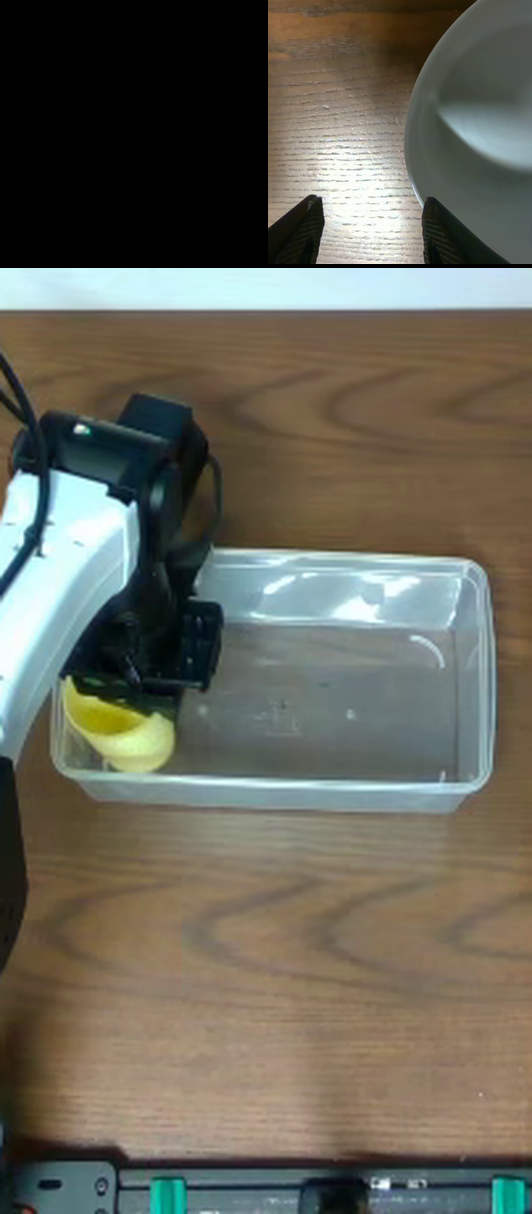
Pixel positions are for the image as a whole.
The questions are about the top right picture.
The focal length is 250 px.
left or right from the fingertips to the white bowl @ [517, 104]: right
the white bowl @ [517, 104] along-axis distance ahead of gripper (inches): 2.0
